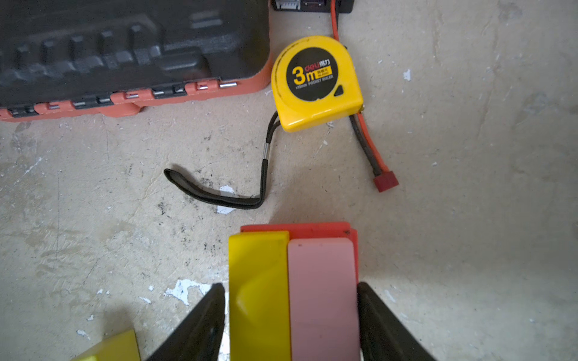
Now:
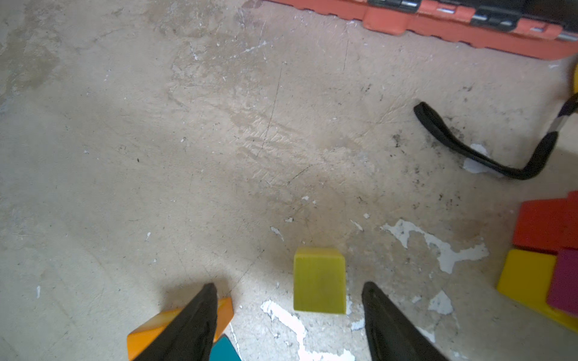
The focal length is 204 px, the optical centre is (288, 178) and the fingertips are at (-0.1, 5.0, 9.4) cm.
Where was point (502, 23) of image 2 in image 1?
[177, 92]
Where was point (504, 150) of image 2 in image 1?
[246, 182]
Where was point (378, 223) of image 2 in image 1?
[161, 290]
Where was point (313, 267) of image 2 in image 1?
out of view
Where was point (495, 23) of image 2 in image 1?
[171, 93]
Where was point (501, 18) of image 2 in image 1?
[172, 89]
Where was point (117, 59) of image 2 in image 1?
out of view
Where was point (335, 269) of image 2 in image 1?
out of view
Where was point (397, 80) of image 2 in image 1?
[152, 152]
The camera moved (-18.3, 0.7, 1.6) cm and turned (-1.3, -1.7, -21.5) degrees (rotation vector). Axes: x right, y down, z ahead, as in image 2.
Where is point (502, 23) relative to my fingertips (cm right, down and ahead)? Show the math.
Match in image 1: (177, 92)
Lens distortion: small
With the camera's turn undone = (177, 92) rotated by (1.3, 1.7, 21.5) degrees = (223, 54)
Shift in x = 223 − 502 = -279 px
Pixels from centre = 223 − 288 = -65 px
Depth = (focal length × move right − pixels from centre × move ahead) / shift = (204 × (-18.3) − (-65) × 1.6) / (-279) = (-3733.2 − (-104)) / (-279) = -3629.2 / (-279) = 13.0 cm
Right of the camera ≈ 13.7 cm
Down from the camera ≈ -9.3 cm
From the fingertips = (right, down, depth) − fingertips = (13.7, -9.3, 13.0) − (-0.1, 5.0, 9.4) = (13.8, -14.3, 3.6) cm
If I closed now, would that point be between the fingertips? no
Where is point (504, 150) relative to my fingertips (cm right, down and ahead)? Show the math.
Match in image 1: (246, 182)
Lens distortion: small
With the camera's turn undone = (246, 182) rotated by (1.3, 1.7, 21.5) degrees = (254, 163)
Shift in x = 254 − 504 = -250 px
Pixels from centre = 254 − 288 = -34 px
Depth = (focal length × move right − pixels from centre × move ahead) / shift = (204 × (-18.3) − (-34) × 1.6) / (-250) = (-3733.2 − (-54.4)) / (-250) = -3678.8 / (-250) = 14.7 cm
Right of the camera = (x − centre x) × depth / focal length = (504 − 288) × 14.7 / 204 = 15.6 cm
Down from the camera = (y − centre y) × depth / focal length = (150 − 178) × 14.7 / 204 = -2.0 cm
From the fingertips = (right, down, depth) − fingertips = (15.6, -2.0, 14.7) − (-0.1, 5.0, 9.4) = (15.7, -7.0, 5.3) cm
If I closed now, would that point be between the fingertips? no
